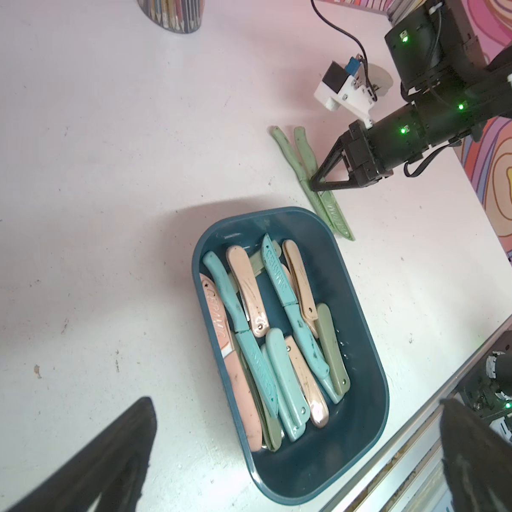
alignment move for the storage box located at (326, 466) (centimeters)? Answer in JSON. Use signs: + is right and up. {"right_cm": 2.9, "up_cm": -19.6}
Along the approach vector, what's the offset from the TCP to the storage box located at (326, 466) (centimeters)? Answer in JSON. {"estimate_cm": 9.0}
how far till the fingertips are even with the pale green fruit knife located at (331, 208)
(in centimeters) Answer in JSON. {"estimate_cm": 33.9}
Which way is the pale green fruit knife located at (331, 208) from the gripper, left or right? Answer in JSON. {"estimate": "right"}
